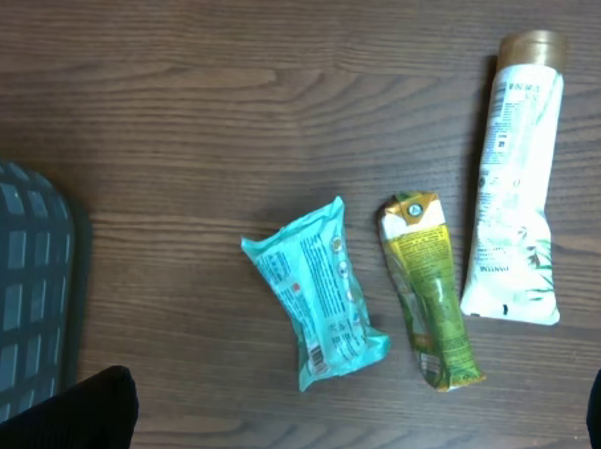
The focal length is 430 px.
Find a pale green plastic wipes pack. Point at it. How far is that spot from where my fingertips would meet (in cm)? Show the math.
Where the fingertips would meet: pixel (350, 392), depth ~ 9.5 cm
Pale green plastic wipes pack: pixel (301, 258), depth ~ 31.6 cm
Ahead = object depth - fingertip depth = 31.6 - 9.5 = 22.1 cm
Right of the fingertips ~ -3.8 cm
Down from the fingertips ~ -2.0 cm
Total distance = sqrt(ahead**2 + right**2 + down**2) = sqrt(22.1**2 + (-3.8)**2 + (-2.0)**2) = 22.5 cm
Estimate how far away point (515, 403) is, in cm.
34.3
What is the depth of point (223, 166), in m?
0.350
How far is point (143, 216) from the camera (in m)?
0.351
